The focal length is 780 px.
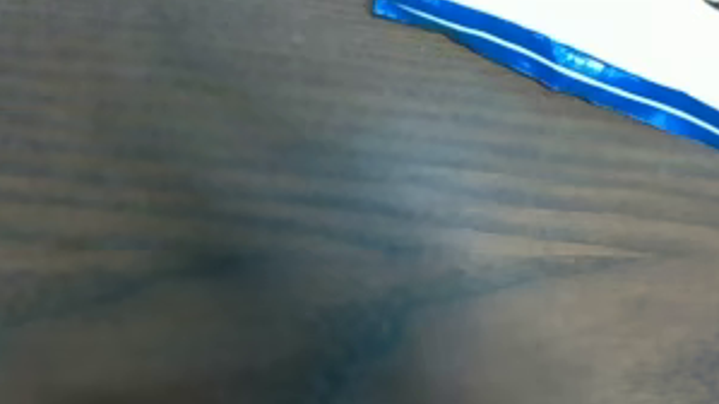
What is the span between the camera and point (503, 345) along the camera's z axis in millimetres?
200

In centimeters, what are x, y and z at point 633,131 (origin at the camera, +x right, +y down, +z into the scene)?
(8.6, -2.2, 23.5)

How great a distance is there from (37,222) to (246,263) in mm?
49

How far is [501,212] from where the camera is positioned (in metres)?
0.22

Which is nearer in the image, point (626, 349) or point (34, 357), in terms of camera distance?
point (34, 357)

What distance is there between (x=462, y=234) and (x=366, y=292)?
0.03 m

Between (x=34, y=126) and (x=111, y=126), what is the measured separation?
0.02 meters

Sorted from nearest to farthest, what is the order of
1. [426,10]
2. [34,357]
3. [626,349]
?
[34,357]
[626,349]
[426,10]

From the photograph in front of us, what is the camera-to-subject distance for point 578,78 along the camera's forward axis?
0.23 m

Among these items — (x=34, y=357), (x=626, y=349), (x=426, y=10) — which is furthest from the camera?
(x=426, y=10)

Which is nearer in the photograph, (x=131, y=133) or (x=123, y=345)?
(x=123, y=345)

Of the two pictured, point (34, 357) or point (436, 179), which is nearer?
point (34, 357)

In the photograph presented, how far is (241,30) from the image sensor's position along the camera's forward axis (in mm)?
226

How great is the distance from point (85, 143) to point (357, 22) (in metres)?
0.08

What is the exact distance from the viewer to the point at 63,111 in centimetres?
20.8

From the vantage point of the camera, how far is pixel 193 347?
18.9cm

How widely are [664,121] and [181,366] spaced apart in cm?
15.6

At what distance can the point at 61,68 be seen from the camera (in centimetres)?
21.3

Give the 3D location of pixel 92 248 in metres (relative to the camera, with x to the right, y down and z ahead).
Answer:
(-0.062, 0.011, 0.195)

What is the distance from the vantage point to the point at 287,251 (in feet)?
0.66

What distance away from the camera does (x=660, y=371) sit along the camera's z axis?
0.20 metres

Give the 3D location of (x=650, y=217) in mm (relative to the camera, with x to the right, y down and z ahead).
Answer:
(87, 5, 223)

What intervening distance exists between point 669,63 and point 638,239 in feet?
0.17
